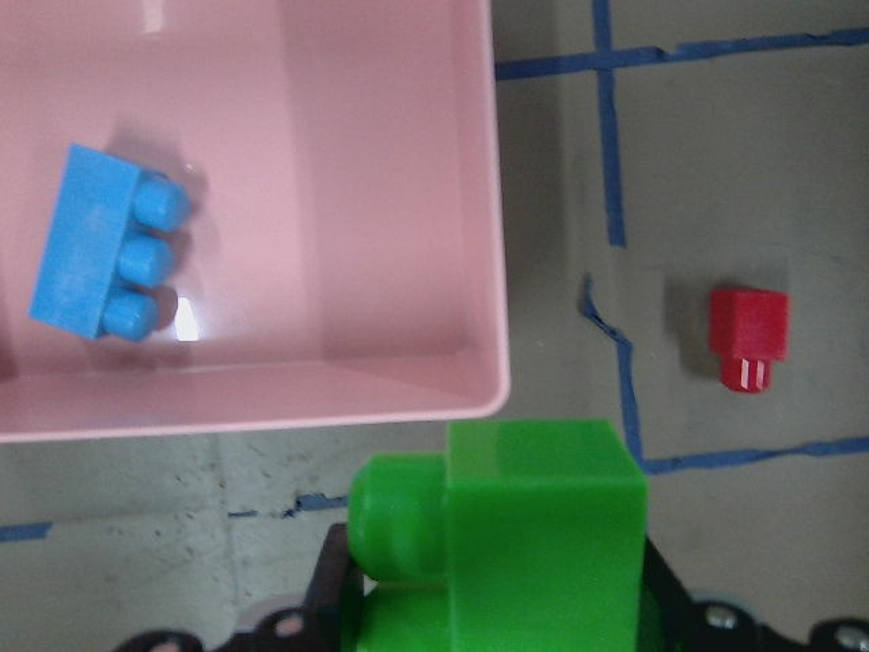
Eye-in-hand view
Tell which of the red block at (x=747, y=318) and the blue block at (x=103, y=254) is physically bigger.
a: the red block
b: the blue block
b
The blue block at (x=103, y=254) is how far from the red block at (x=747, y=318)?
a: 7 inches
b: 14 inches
b
